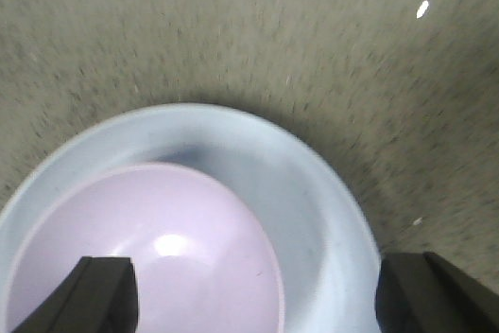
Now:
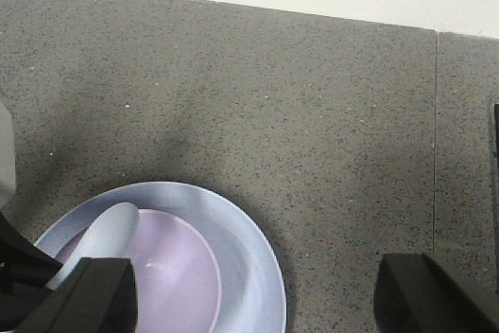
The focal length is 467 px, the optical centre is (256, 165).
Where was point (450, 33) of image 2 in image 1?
out of view
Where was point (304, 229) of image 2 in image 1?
[411, 178]
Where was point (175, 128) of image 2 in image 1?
[209, 13]
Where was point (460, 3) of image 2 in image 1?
out of view
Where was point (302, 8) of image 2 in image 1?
out of view
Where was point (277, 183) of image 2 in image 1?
[367, 102]
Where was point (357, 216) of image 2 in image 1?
out of view
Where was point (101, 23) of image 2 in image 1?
out of view
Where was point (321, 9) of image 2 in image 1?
out of view
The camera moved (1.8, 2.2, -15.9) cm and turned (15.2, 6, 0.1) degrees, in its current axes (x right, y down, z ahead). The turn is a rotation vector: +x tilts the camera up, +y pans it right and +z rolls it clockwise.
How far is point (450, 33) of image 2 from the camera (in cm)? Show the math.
Match in image 1: out of view, so can't triangulate
Estimated depth: about 56.9 cm
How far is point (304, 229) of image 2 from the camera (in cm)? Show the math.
Match in image 1: (411, 178)
Lens distortion: small
Corrected for the turn = (411, 178) rotated by (-15.2, -6, -0.1) degrees = (364, 304)
Shift in y = 304 - 229 = 75 px
Pixels from centre = 304 - 165 = 139 px
Depth = (focal length * move down - pixels from centre * move ahead) / shift = (467 * 2.2 - 139 * (-15.9)) / 75 = (1027.4 - (-2210.1)) / 75 = 3237.5 / 75 = 43.2 cm
